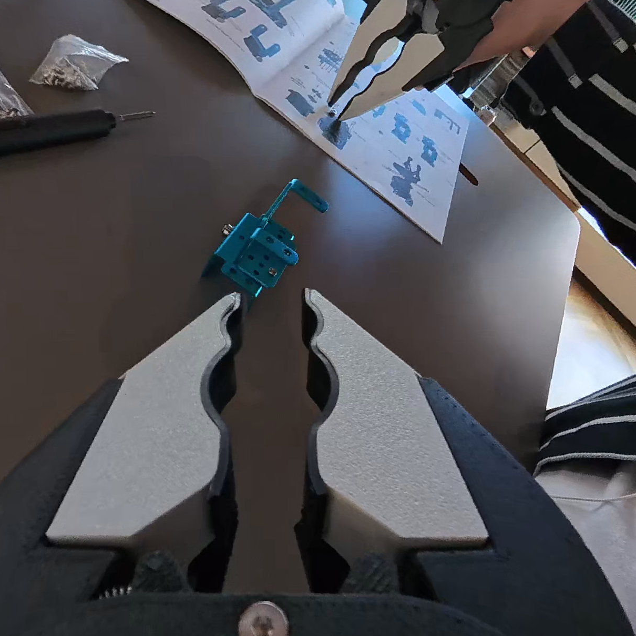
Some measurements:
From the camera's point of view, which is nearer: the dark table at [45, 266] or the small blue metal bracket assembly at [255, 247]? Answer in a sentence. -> Between the dark table at [45, 266] and the small blue metal bracket assembly at [255, 247], the lens is nearest to the dark table.
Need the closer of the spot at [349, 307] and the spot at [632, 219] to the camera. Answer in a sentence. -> Between the spot at [349, 307] and the spot at [632, 219], the one that comes first in depth is the spot at [349, 307].
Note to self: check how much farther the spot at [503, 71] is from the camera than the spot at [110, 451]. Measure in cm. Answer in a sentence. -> Taking the spot at [110, 451] as the reference, the spot at [503, 71] is farther away by 321.2 centimeters.
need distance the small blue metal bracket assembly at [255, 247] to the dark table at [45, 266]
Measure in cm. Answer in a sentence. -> The distance of the small blue metal bracket assembly at [255, 247] from the dark table at [45, 266] is about 10.5 centimeters.
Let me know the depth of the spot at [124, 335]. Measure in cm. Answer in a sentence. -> From the look of it, the spot at [124, 335] is 19.8 centimeters from the camera.
